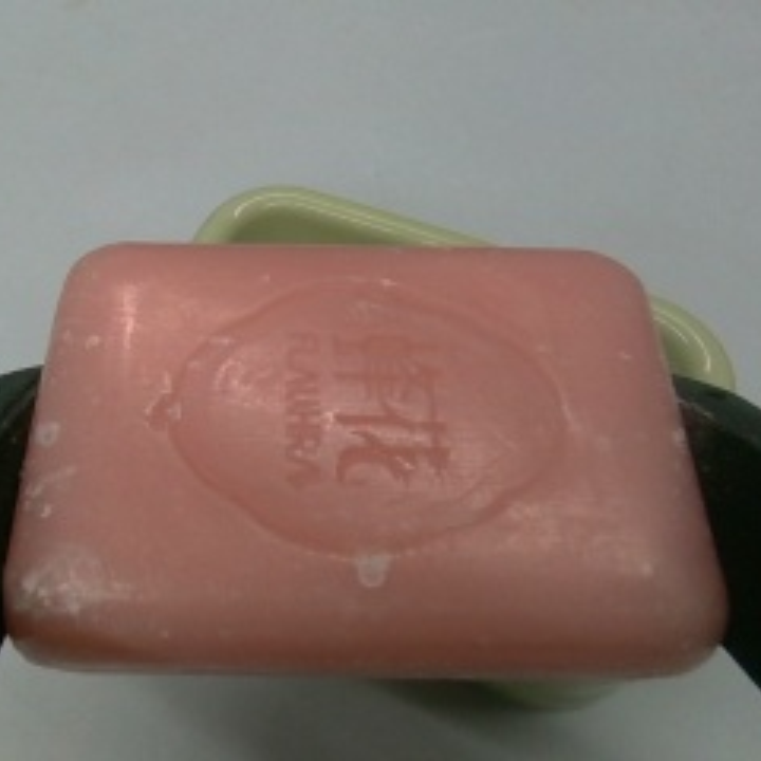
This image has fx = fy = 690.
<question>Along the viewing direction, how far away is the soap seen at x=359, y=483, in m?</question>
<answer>0.071 m</answer>
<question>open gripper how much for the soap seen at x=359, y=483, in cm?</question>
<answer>4.9 cm</answer>
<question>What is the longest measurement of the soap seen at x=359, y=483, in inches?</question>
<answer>2.8 in</answer>
